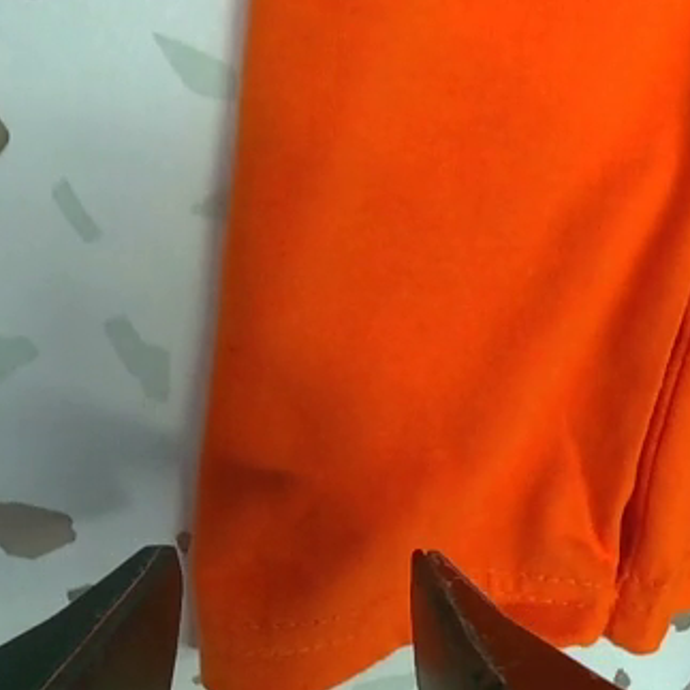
My fingers vs the orange cloth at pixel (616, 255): how far apart, left to right? -> 67 mm to the right
What's the approach distance from the fingertips to the orange cloth? -> about 61 mm
